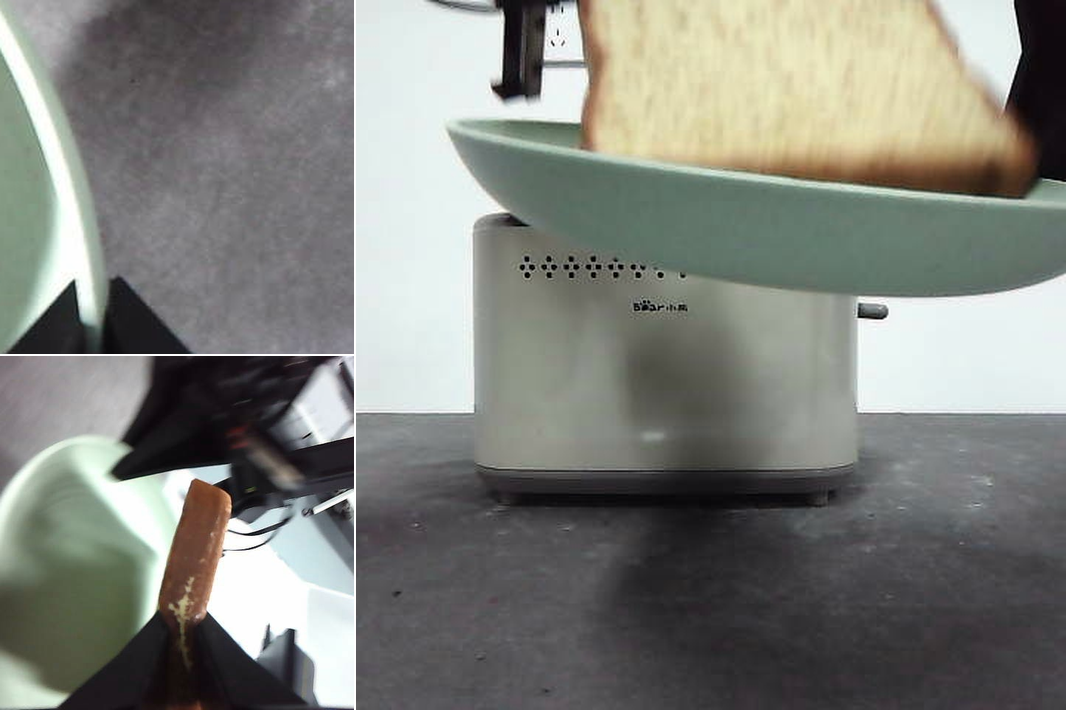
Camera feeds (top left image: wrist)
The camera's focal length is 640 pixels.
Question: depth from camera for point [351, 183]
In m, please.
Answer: 0.254 metres

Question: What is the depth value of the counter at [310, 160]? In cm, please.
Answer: 25.9 centimetres

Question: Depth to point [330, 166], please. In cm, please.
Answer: 25.7 centimetres

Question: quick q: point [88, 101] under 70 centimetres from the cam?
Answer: yes

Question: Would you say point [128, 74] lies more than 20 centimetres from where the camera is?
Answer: yes

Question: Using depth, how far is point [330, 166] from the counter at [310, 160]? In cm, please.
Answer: 0.8 centimetres

